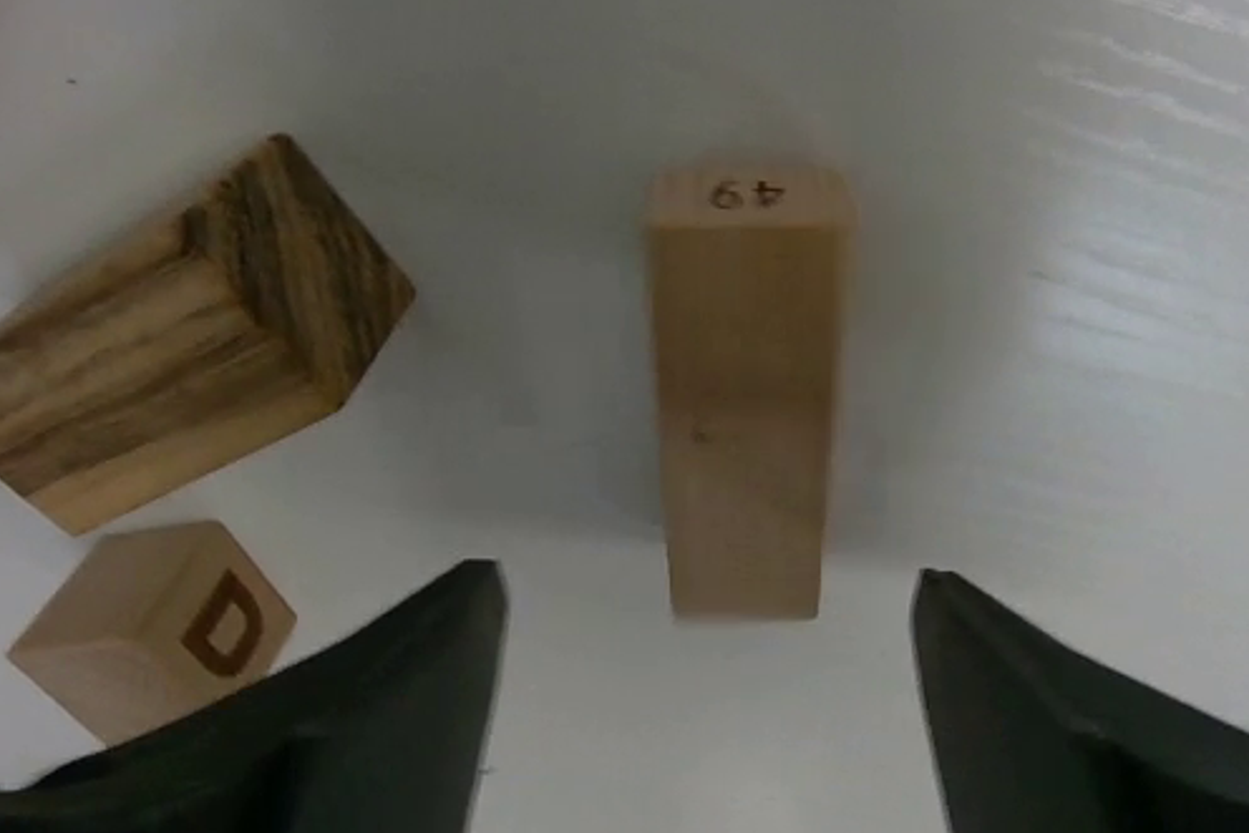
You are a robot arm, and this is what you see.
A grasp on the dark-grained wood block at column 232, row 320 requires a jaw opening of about 31 mm.
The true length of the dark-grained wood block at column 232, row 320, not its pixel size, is 65 mm.
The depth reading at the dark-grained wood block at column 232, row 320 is 121 mm.
